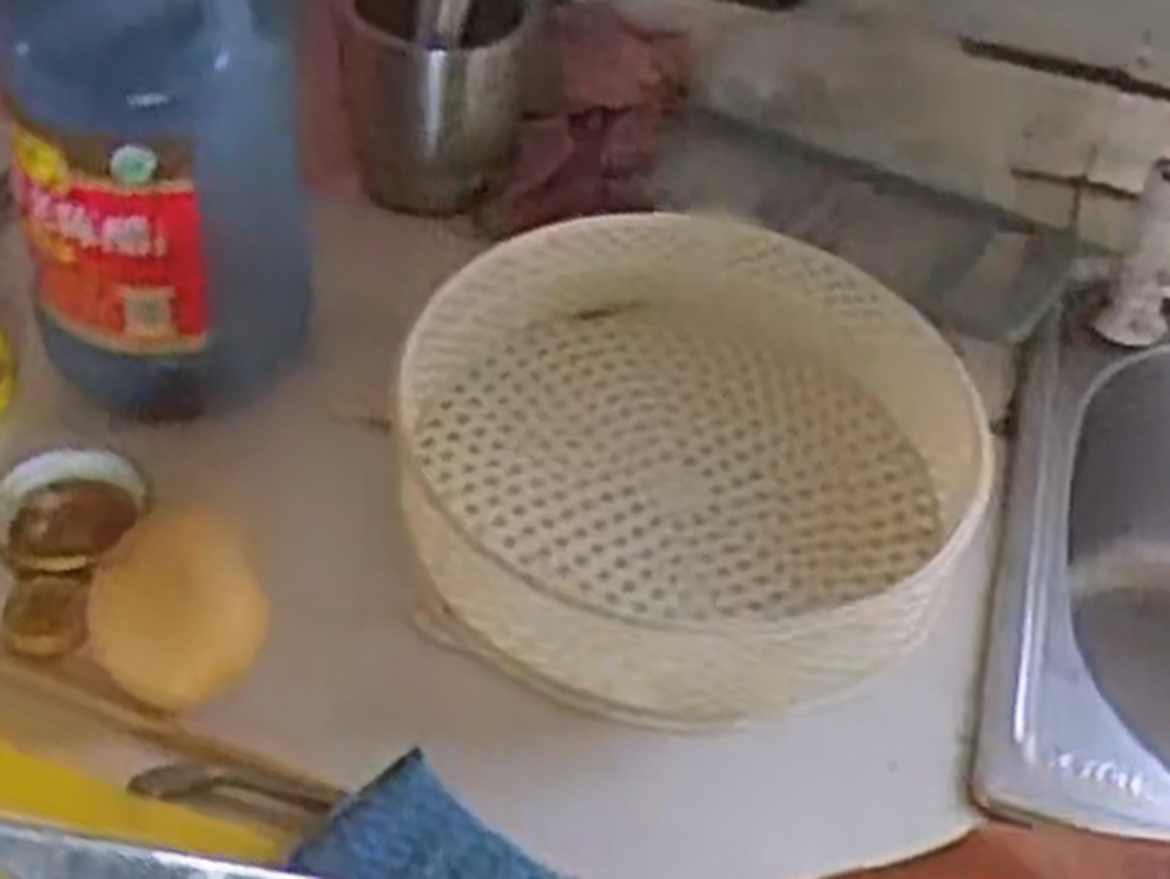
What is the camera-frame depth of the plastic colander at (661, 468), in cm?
65.3
